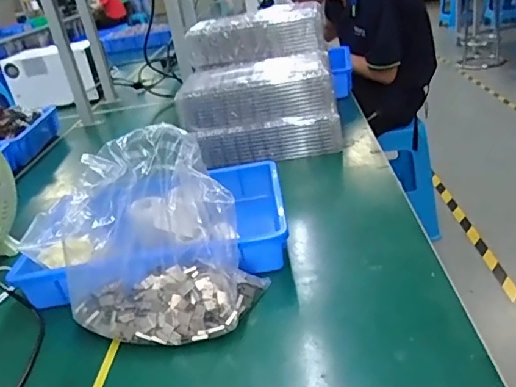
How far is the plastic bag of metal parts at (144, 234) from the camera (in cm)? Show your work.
Edge pixels: (86, 153), (209, 339)
Actual span: about 24.6 cm
Span in the image = sqrt((209 - 86)^2 + (339 - 153)^2) = 223 px
Focal length: about 480 px
Distance from the camera = focal length * actual span / span in the image = 480 * 24.6 / 223 = 53.0 cm
